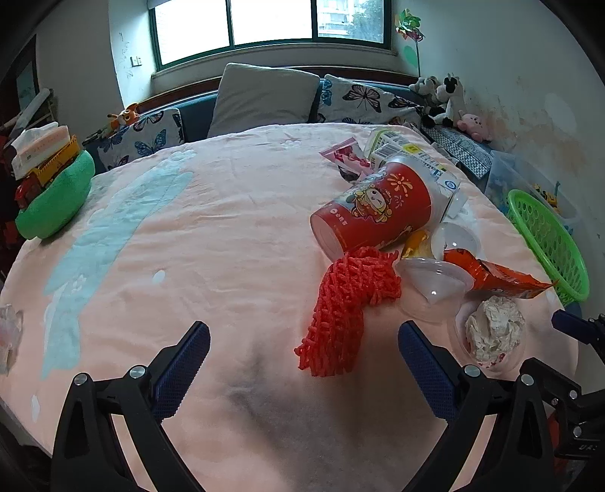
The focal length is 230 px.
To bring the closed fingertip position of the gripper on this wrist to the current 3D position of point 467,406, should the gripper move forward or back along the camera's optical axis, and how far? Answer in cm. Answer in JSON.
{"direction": "back", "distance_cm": 8.4}

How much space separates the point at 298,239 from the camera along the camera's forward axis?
0.819 feet

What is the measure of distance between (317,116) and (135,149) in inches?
39.78

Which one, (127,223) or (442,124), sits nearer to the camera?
(127,223)

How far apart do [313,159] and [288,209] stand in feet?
0.49

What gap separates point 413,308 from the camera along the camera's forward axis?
0.615 ft

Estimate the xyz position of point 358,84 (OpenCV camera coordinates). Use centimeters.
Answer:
(29.9, -90.8, 95.3)

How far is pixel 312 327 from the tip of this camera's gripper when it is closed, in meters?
0.04

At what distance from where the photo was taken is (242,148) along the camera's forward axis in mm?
432

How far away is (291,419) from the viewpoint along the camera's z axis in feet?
0.44

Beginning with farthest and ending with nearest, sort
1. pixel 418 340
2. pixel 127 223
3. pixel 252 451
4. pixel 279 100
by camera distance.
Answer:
1. pixel 279 100
2. pixel 127 223
3. pixel 252 451
4. pixel 418 340

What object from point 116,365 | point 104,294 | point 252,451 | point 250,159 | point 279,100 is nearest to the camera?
point 252,451

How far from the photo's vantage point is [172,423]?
0.412 ft

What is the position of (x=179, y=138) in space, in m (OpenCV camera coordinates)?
(-0.657, -0.640, 1.012)

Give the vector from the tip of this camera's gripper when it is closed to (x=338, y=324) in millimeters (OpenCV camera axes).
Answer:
(25, 11, 23)

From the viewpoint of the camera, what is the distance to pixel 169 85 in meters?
1.27

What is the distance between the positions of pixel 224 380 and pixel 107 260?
0.25m

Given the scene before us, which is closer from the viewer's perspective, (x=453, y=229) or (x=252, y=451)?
(x=252, y=451)

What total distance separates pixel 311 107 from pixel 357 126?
75.2cm

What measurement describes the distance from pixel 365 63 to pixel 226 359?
7.080 feet

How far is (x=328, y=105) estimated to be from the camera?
1005mm

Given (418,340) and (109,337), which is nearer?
(418,340)

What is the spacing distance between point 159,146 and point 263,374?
1.29m

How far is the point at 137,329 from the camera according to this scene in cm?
18.1

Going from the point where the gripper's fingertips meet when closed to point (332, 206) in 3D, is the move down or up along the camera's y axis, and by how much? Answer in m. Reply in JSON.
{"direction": "up", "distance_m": 0.079}

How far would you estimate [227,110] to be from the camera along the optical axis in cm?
94.9

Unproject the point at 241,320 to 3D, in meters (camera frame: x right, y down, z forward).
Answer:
(-0.051, 0.053, 0.189)
